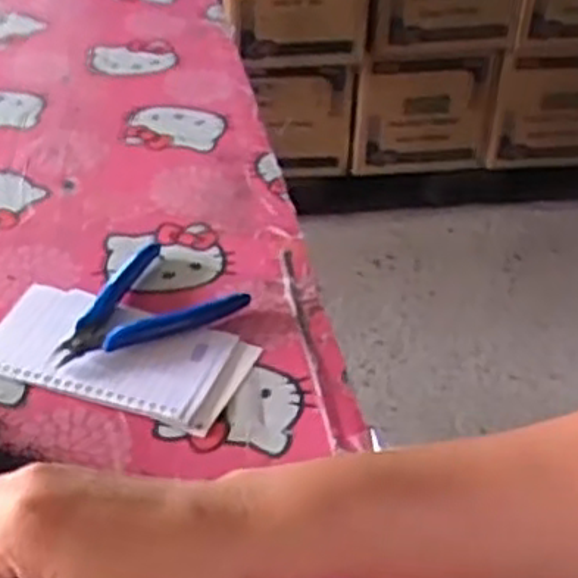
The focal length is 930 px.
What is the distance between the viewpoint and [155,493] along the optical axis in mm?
338

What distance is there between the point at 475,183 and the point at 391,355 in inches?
21.61

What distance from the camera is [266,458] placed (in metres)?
0.49

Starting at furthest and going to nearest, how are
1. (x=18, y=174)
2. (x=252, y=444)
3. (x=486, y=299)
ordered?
(x=486, y=299) → (x=18, y=174) → (x=252, y=444)

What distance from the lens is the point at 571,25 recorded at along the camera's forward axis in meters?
1.93

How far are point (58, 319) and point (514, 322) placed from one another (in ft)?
4.71

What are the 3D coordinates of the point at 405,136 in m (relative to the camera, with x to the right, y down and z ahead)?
(0.260, -0.342, 2.092)

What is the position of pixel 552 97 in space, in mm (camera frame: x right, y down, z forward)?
(572, -415, 2032)

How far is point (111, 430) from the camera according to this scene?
501mm

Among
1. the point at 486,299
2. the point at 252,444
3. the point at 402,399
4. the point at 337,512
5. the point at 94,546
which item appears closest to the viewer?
the point at 94,546

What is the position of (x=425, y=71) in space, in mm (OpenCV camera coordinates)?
(291, -462, 1989)

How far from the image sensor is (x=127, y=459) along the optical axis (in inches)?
19.11

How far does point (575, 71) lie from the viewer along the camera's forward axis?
200.5 cm

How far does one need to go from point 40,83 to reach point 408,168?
1397mm

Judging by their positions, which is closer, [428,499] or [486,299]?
[428,499]

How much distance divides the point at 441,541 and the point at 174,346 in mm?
237

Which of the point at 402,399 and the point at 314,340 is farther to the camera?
the point at 402,399

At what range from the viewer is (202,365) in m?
0.54

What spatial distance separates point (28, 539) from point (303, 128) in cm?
177.3

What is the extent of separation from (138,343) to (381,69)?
1534 mm

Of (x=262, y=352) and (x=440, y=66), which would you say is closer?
(x=262, y=352)

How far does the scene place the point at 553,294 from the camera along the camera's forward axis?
6.393 feet

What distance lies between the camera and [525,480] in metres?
0.37
